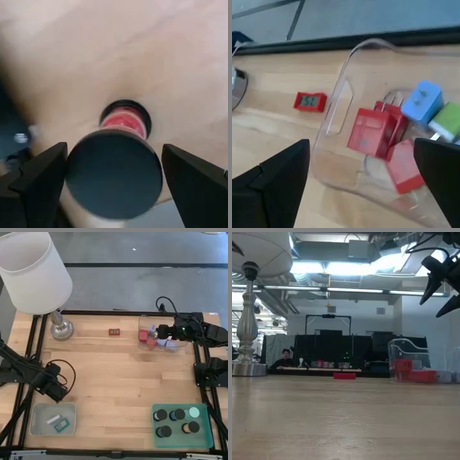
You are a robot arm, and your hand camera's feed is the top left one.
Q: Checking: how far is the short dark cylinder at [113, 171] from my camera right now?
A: Approx. 4 in
